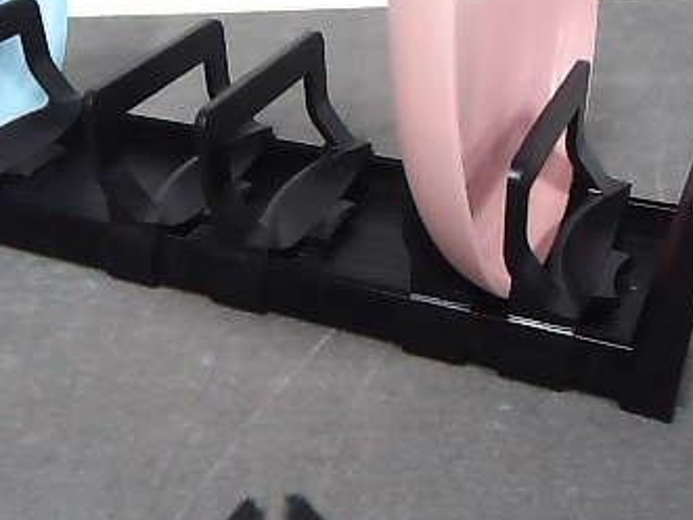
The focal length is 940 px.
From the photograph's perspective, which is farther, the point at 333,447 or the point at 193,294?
the point at 193,294

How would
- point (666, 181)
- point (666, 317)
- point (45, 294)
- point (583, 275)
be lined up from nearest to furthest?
point (666, 317), point (583, 275), point (45, 294), point (666, 181)

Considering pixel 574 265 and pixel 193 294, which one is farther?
pixel 193 294

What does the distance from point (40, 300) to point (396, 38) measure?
0.646ft

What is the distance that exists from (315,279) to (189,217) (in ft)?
0.243

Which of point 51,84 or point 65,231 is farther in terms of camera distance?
point 51,84

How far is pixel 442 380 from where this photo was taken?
0.337m

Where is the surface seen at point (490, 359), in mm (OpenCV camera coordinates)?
(51, 35, 339)

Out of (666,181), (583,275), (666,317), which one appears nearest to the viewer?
(666,317)

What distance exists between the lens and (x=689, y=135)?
515 millimetres

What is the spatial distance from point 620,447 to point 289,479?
10.6cm

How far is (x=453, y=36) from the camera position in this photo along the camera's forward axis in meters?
0.254

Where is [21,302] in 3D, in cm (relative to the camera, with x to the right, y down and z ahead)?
(-13.3, 1.7, 37.9)

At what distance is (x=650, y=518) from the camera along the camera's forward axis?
28.3cm

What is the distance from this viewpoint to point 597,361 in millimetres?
324

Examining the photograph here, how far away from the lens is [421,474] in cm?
29.7

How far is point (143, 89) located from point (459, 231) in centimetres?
16.5

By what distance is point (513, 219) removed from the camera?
12.78 inches

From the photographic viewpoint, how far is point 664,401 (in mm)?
318

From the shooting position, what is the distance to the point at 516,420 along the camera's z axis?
0.320m

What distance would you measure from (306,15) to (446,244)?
0.435m

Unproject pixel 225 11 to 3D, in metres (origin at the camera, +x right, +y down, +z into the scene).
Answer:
(-0.091, -0.185, 0.711)

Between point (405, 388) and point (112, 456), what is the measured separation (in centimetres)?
10.4
